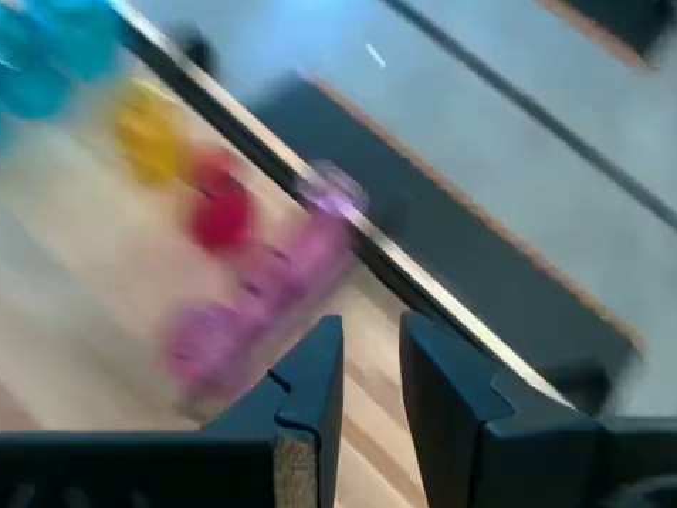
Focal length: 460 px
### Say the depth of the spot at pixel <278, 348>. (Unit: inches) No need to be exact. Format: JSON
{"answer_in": 17}

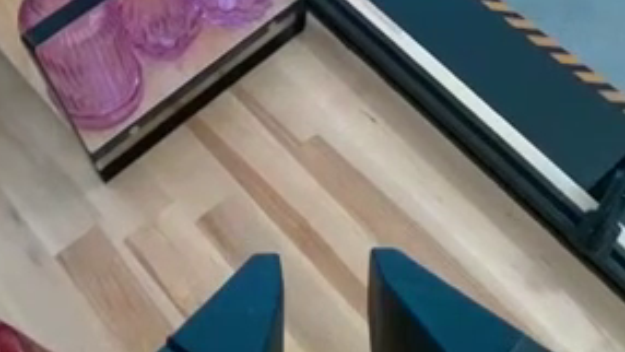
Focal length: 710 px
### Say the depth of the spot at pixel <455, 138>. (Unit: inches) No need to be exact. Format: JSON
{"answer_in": 21}

